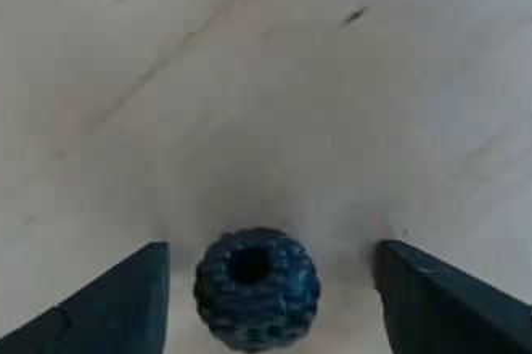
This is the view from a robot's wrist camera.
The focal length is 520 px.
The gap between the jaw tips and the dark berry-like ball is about 1.5cm.
